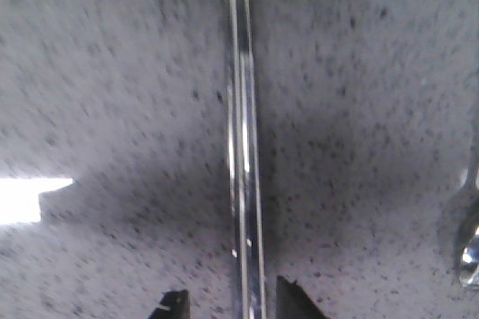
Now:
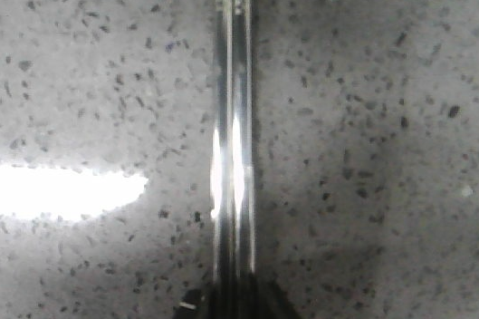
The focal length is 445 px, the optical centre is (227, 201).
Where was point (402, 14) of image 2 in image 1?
out of view
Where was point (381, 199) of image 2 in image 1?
[342, 72]
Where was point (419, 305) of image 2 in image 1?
[374, 150]
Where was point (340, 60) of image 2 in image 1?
out of view
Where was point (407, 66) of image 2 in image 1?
out of view
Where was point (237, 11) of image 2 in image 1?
out of view
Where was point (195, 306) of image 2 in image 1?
on the gripper
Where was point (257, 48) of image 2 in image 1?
out of view
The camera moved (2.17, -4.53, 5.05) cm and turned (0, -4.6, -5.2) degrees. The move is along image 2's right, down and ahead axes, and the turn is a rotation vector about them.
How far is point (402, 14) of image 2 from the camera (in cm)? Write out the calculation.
Match in image 1: out of view, so can't triangulate
Depth: about 11.0 cm
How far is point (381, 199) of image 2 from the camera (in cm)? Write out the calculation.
Match in image 1: (342, 72)
Lens distortion: small
Corrected for the turn = (342, 72) rotated by (0, 4.6, 5.2) degrees = (393, 82)
Shift in y = 82 - 199 = -117 px
Pixels from centre = 82 - 201 = -119 px
Depth = (focal length * move down - pixels from centre * move ahead) / shift = (445 * (-4.53) - (-119) * 5.05) / (-117) = (-2015.85 - (-600.95)) / (-117) = -1414.9 / (-117) = 12.1 cm
